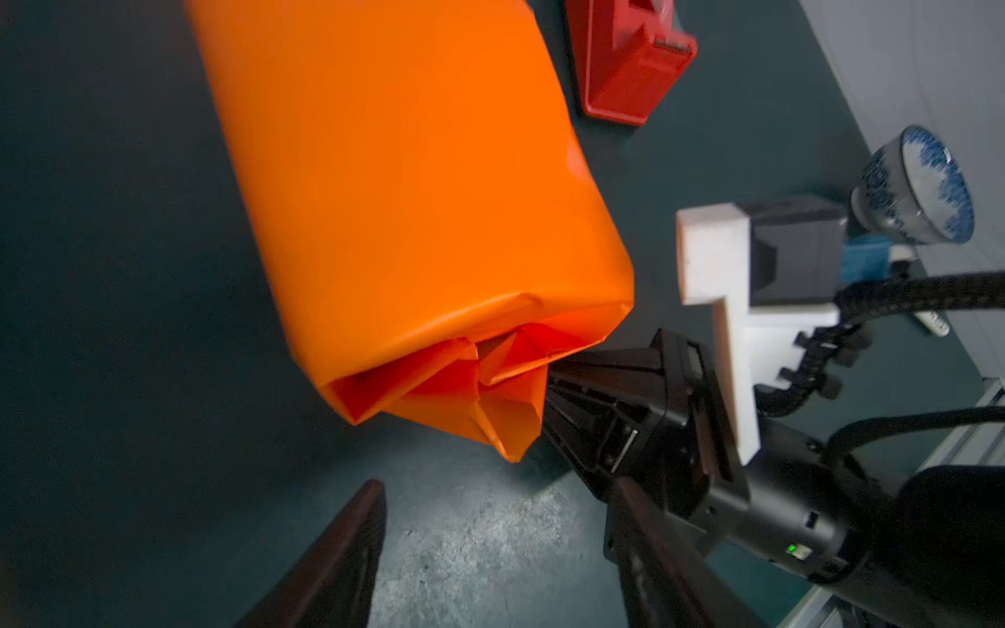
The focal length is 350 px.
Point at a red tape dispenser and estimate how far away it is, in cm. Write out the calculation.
Position in the image: (633, 55)
Edge pixels: (574, 63), (689, 63)
Apparent span = 689 − 574 = 115 px
True span ≈ 7.9 cm
Distance from the camera = focal length × true span / apparent span = 350 × 7.9 / 115 = 24.0 cm
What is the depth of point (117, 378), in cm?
14.9
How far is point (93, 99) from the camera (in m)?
0.166
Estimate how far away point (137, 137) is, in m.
0.169
